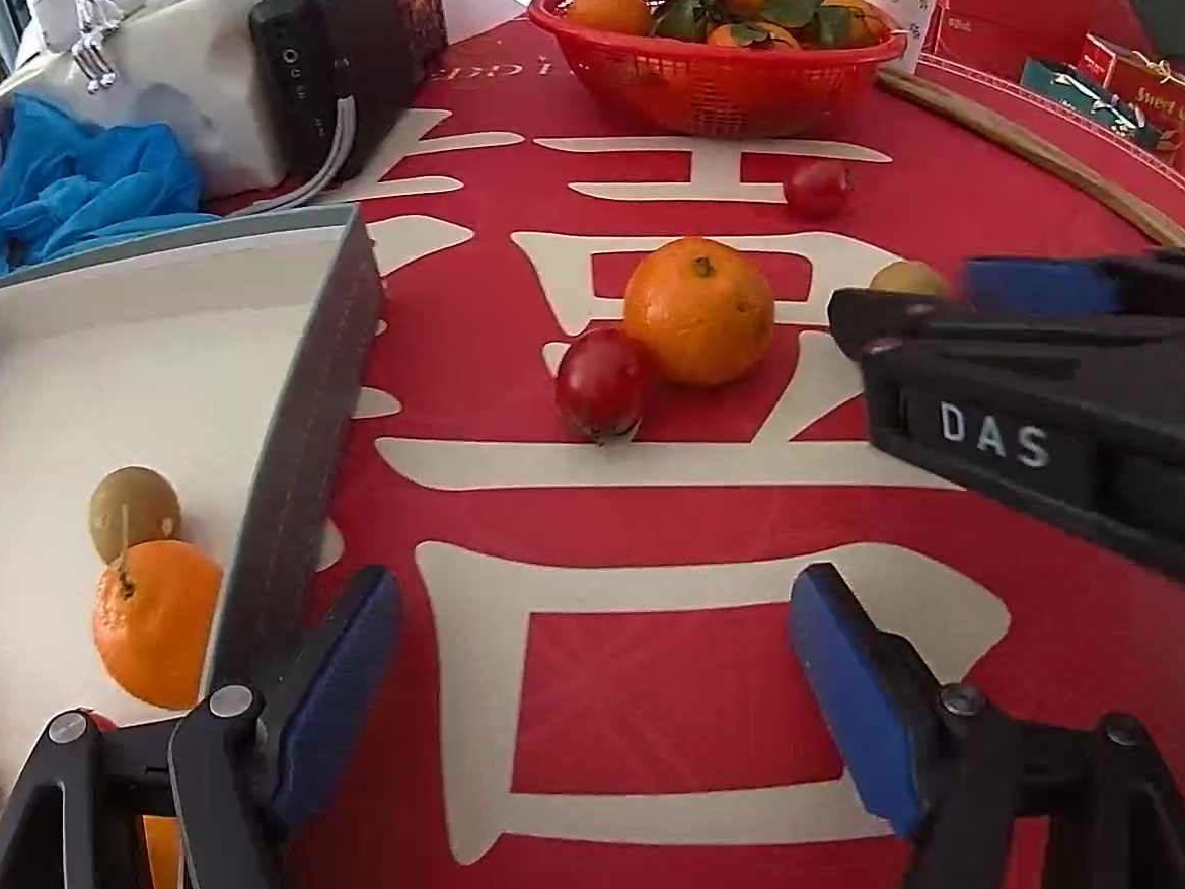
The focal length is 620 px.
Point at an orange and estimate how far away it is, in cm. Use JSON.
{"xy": [697, 299], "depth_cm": 13.8}
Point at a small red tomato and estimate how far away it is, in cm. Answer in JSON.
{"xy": [821, 184], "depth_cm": 19.1}
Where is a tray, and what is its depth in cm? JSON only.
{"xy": [202, 354], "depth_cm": 17.2}
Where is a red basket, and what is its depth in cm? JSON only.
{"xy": [674, 83], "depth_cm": 20.8}
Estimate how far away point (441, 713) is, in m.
0.110
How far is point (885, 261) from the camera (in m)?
0.188
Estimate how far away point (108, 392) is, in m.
0.164
